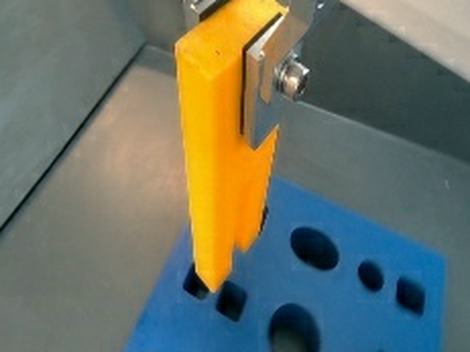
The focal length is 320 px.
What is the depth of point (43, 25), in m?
0.434
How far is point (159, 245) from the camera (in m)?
0.357
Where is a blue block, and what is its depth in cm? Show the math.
Pixel: (326, 296)
Edge pixels: (147, 306), (442, 306)
Size in the image = 442 - 147 = 295 px
Actual size ≈ 24.9 cm
Distance = focal length · actual size / size in the image = 320 · 24.9 / 295 = 27.0 cm
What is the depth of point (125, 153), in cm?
42.3
